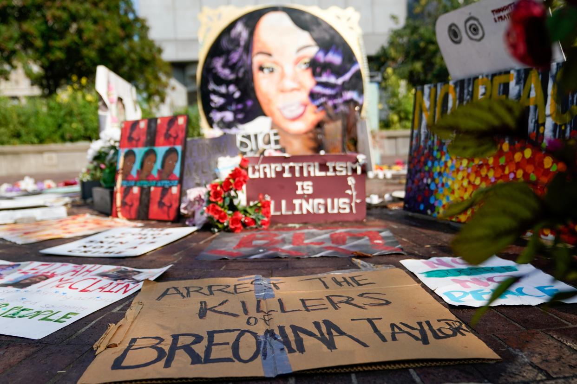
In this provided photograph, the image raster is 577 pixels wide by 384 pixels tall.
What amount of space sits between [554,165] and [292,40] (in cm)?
595

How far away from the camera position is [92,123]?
11180 millimetres

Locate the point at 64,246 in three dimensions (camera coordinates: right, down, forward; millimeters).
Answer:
(-1469, 361, 2873)

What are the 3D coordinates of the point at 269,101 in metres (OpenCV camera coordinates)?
(-0.35, -1.62, 7.88)

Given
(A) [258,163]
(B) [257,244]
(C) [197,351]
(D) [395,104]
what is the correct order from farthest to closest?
1. (D) [395,104]
2. (A) [258,163]
3. (B) [257,244]
4. (C) [197,351]

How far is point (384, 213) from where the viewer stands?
4023 mm

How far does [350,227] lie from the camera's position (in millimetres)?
3436

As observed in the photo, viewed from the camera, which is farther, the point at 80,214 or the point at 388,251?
the point at 80,214

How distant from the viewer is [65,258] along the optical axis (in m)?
2.64

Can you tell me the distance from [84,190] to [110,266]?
353 cm

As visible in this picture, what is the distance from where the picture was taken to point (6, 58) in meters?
13.0

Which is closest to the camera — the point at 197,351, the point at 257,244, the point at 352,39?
the point at 197,351

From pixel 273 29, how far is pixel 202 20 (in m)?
1.22

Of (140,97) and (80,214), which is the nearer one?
(80,214)

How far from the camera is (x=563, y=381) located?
113 centimetres

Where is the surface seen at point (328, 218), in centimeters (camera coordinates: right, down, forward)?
(34, 23, 370)

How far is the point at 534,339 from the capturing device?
4.54ft

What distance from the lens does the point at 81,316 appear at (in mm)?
1685

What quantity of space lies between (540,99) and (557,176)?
2.35 metres

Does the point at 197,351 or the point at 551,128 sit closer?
the point at 197,351

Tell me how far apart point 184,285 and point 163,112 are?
55.0 feet

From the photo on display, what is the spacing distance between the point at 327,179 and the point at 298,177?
252 millimetres

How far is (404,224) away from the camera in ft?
11.3
